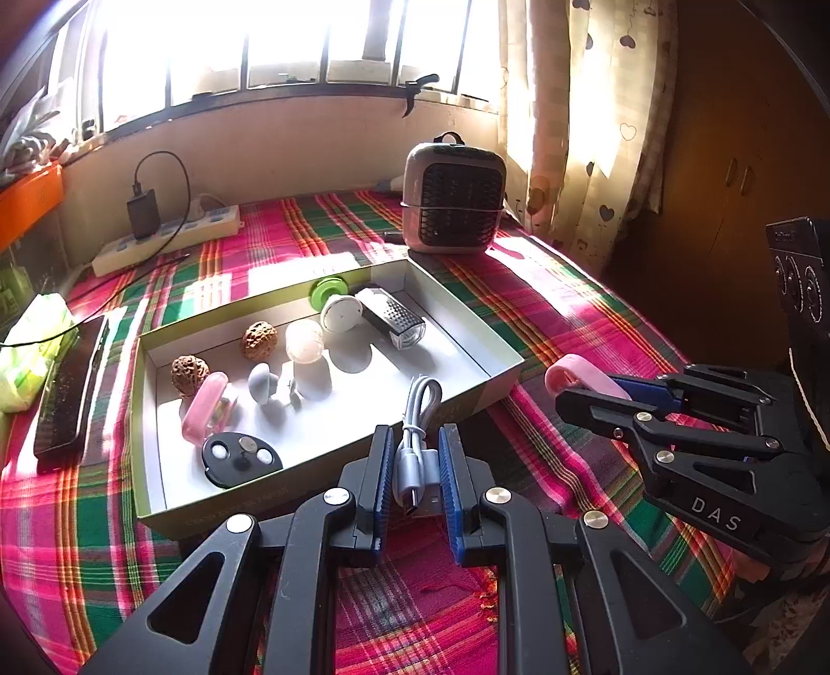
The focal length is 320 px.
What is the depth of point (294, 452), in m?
0.17
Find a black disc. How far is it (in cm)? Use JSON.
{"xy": [241, 460], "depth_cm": 14.1}
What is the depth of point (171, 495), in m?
0.13
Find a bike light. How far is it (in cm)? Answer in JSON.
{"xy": [395, 317], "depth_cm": 23.8}
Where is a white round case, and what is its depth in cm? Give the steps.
Position in the image: (341, 313)
Opposite edges: (319, 316), (362, 312)
Span in the image = √((362 - 319)² + (316 - 312)²) = 43 px
Actual span ≈ 3.4 cm
Distance = focal length × actual span / span in the image = 320 × 3.4 / 43 = 25.3 cm
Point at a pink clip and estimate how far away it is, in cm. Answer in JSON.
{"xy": [204, 408], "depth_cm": 15.6}
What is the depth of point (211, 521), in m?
0.12
